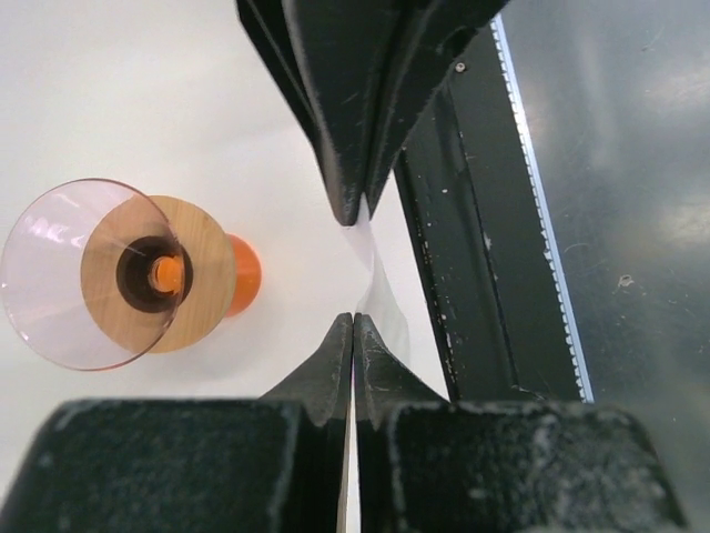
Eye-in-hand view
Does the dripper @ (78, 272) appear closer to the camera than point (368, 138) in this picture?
No.

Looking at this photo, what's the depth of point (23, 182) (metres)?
0.483

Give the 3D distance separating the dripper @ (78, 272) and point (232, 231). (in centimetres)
17.1

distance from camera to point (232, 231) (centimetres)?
46.6

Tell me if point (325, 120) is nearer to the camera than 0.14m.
Yes.

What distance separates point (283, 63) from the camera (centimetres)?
12.8

